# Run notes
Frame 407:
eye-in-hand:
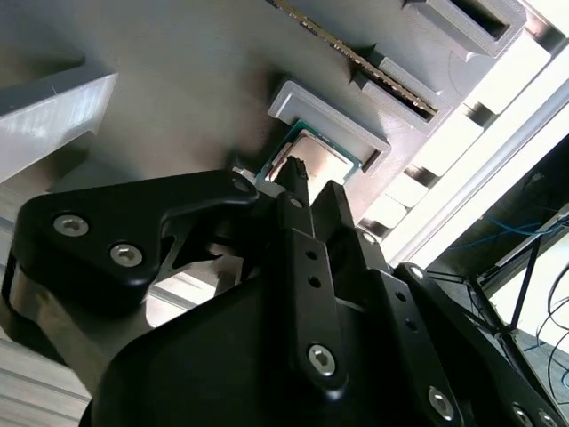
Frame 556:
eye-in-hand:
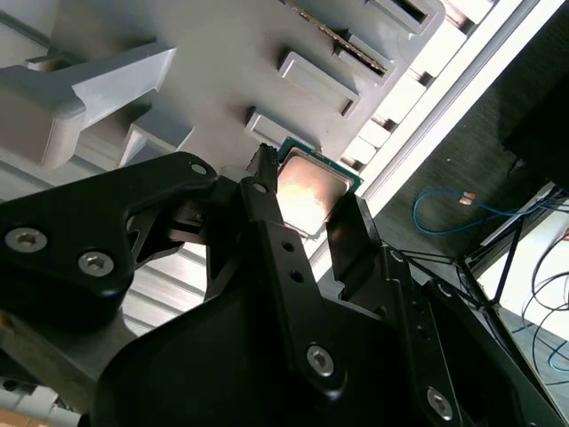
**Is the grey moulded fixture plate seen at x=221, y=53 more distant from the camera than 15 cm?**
Yes.

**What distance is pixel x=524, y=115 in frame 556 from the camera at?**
Approx. 108.2 cm.

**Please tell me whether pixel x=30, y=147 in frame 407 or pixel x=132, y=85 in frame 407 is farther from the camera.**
Pixel x=132, y=85 in frame 407.

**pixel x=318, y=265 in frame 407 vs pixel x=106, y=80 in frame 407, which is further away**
Pixel x=106, y=80 in frame 407.

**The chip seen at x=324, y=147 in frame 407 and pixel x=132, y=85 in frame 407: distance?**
Approx. 9.5 cm.

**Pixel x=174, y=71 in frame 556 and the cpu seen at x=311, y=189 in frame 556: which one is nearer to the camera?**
The cpu seen at x=311, y=189 in frame 556.

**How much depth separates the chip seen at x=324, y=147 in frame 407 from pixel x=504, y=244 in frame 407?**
Approx. 105.0 cm.

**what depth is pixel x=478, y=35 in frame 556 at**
Approx. 23.5 cm.

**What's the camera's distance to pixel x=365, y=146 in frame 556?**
Approx. 27.7 cm.

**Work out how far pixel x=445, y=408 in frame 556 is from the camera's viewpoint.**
Approx. 6.9 cm.

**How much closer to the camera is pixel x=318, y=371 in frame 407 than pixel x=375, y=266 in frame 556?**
5.6 cm.

